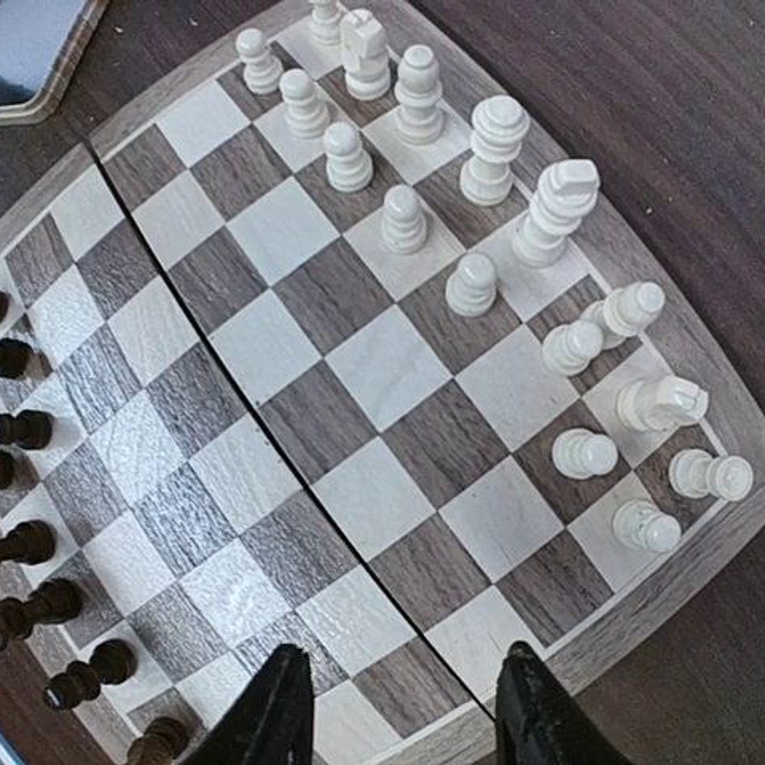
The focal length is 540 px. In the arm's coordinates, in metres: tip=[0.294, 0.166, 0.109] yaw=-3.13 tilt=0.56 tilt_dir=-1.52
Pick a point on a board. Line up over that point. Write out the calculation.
Board: at (300, 455)
Where the gripper would land: (410, 582)
Error right in the picture ≈ -0.035 m
Error up in the picture ≈ 0.041 m
Picture right, in the arm's axes = (cos(yaw), sin(yaw)) = (cos(-3.13), sin(-3.13)) = (-1.000, -0.012)
Picture up, in the arm's axes = (-sin(yaw), cos(yaw)) = (0.012, -1.000)
Move = error right · picture right + error up · picture up = -0.035 · (-1.000, -0.012) + 0.041 · (0.012, -1.000) = (0.035, -0.041) m
Goal = tip + move = (0.294, 0.166) + (0.035, -0.041) = (0.329, 0.125) m
Distance to move = √(0.035² + (-0.041)²) = 0.054 m
Lined up already (within 0.02 m)? 0.054 ≥ 0.02, so no
